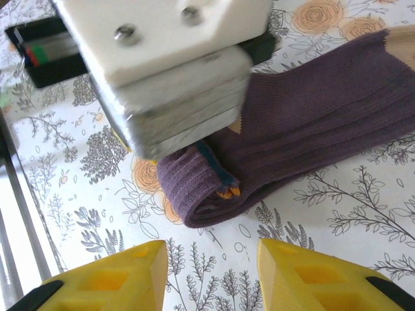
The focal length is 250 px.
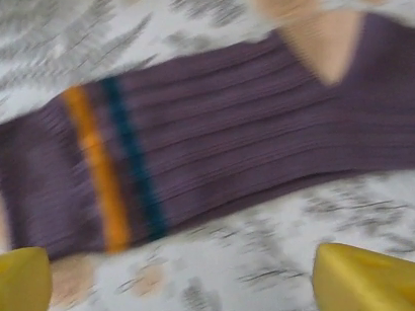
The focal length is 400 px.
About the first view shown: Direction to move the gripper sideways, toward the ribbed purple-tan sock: right.
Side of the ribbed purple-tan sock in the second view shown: left.
